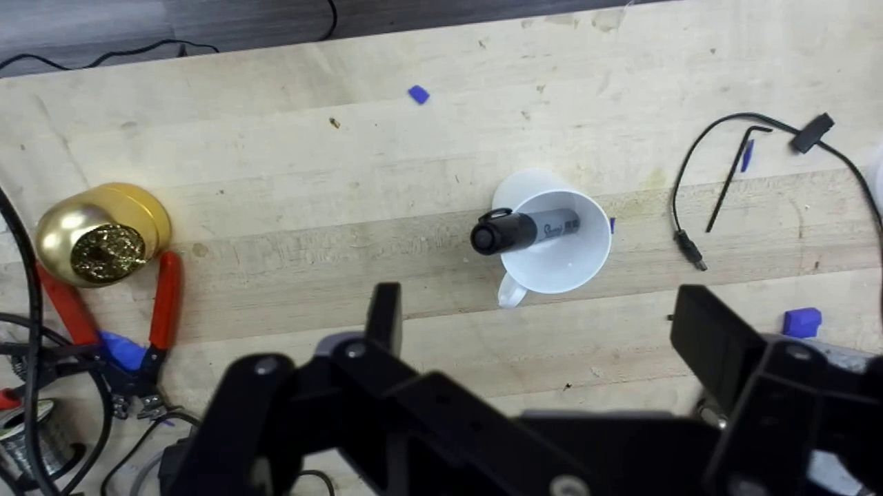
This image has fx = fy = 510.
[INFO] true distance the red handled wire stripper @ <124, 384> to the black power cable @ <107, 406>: 1.0 in
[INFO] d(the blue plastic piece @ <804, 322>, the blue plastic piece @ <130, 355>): 23.2 in
